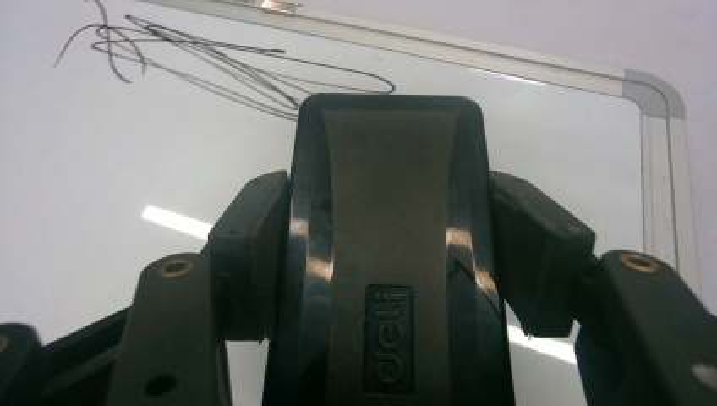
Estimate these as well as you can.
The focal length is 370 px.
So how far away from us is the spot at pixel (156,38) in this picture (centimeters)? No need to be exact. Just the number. 20
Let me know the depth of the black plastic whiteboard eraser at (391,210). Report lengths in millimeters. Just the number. 86
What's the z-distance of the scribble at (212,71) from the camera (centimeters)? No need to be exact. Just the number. 19
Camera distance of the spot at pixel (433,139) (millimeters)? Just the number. 94
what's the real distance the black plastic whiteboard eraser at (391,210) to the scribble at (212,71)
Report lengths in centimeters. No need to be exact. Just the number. 15
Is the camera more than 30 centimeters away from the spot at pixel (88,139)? no
